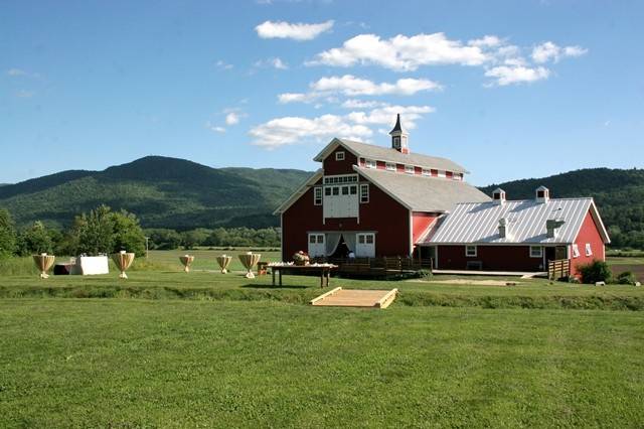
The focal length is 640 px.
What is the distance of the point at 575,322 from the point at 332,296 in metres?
7.14

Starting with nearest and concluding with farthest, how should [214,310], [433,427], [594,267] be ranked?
[433,427], [214,310], [594,267]

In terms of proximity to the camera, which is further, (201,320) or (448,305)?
(448,305)

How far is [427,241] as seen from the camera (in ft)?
122

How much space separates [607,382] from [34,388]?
766 cm

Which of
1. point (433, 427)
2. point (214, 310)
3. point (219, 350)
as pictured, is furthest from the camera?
point (214, 310)

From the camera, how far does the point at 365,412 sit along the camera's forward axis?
24.8ft

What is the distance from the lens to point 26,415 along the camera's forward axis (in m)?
7.57

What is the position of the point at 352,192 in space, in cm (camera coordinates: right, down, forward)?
(186, -131, 3912)

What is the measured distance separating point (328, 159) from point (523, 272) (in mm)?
13592

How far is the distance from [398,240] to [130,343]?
26857 millimetres

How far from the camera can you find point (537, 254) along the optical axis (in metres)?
34.2

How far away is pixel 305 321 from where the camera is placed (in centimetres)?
1388

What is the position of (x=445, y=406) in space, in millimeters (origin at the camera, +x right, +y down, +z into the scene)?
(1479, 2301, 7738)

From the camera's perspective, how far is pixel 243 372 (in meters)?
9.30

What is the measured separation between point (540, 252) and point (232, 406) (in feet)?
95.9

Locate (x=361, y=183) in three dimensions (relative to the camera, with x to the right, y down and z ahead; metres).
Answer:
(2.39, -1.85, 38.78)

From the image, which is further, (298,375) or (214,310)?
(214,310)

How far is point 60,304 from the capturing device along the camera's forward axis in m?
17.8

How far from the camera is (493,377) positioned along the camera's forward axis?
8.98 meters

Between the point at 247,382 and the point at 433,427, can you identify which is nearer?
the point at 433,427

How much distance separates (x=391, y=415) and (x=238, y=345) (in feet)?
14.3

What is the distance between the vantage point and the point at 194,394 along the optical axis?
8227 millimetres
